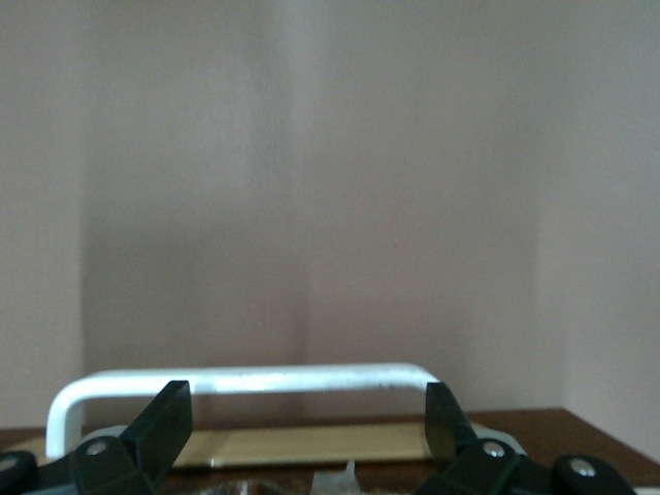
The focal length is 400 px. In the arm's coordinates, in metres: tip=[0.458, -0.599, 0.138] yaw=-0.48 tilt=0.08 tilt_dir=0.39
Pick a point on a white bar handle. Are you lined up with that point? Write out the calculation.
White bar handle: pixel (248, 381)
Going straight down, the gripper lands at: (310, 327)
Offset right in the image ≈ -0.026 m
Offset up in the image ≈ 0.005 m, ignoring height (the point only appears below the landing spot because of the viewpoint)
Image right, in the arm's axes = (cos(yaw), sin(yaw)) = (cos(-0.48), sin(-0.48)) = (0.887, -0.462)
Image up, in the arm's axes = (-sin(yaw), cos(yaw)) = (0.462, 0.887)
Move = offset right × image right + offset up × image up = -0.026 × (0.887, -0.462) + 0.005 × (0.462, 0.887) = (-0.021, 0.016) m
Goal = tip + move = (0.458, -0.599) + (-0.021, 0.016) = (0.437, -0.583) m
Length of the move = √((-0.021)² + 0.016²) = 0.026 m
Lined up (within 0.02 m)? 0.026 ≥ 0.02, so no
